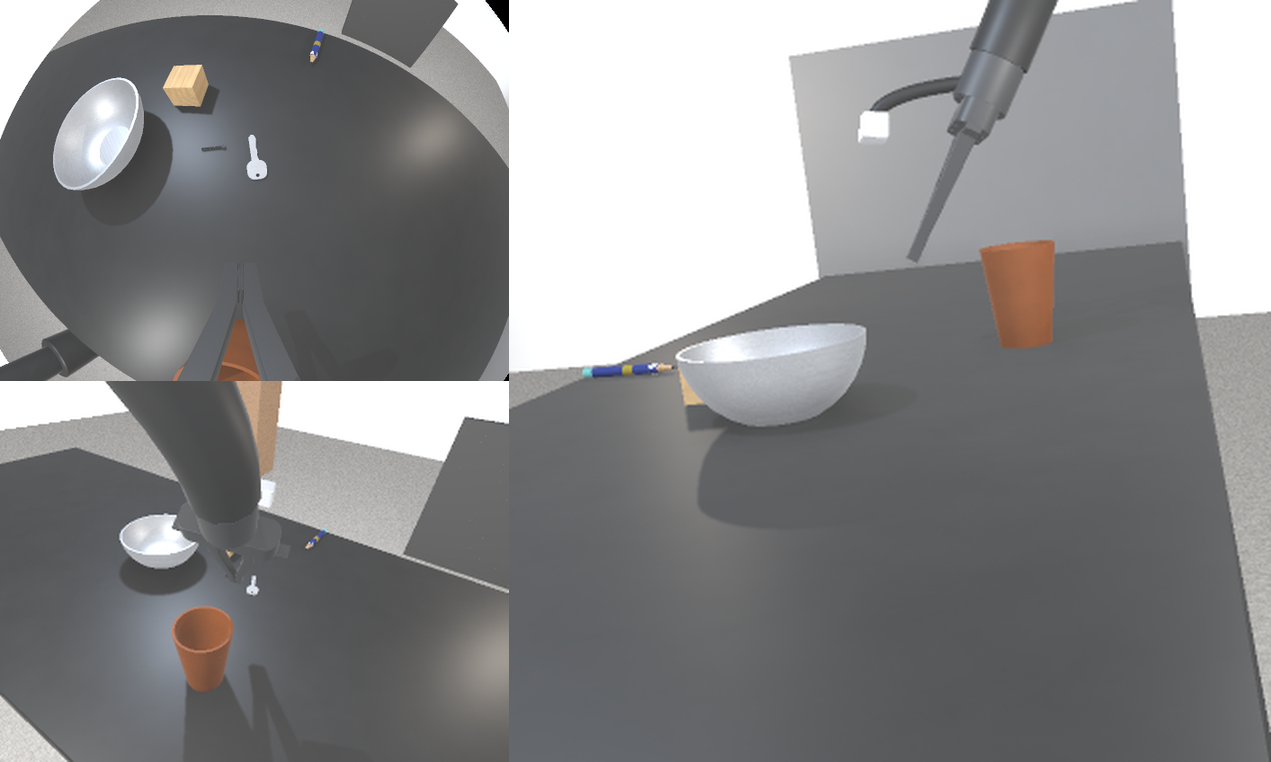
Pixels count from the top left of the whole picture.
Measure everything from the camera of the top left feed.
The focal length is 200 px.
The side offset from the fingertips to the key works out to 15 mm right.
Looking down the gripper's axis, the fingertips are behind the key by 124 mm.
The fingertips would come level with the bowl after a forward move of 166 mm.
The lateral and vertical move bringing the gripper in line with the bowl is 210 mm left and 80 mm up.
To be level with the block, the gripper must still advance 142 mm.
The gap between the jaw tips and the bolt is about 149 mm.
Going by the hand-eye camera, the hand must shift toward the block up.
